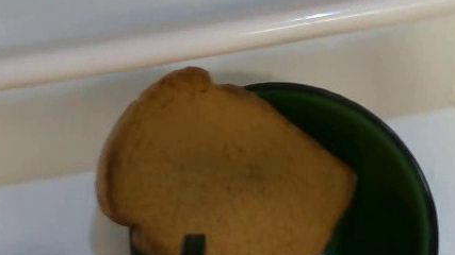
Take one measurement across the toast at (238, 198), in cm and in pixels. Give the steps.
Actual size ≈ 12.8 cm
Endpoints: (117, 122), (322, 251)
Apparent size = √((322 − 117)² + (251 − 122)²) = 242 px
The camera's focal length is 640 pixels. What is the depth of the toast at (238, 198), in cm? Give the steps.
Distance = focal length × actual size / apparent size = 640 × 12.8 / 242 = 33.9 cm
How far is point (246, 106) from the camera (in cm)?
33.4
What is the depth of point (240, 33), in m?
0.27
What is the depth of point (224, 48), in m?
0.28
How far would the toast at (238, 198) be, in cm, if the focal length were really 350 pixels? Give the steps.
Distance = focal length × actual size / apparent size = 350 × 12.8 / 242 = 18.5 cm
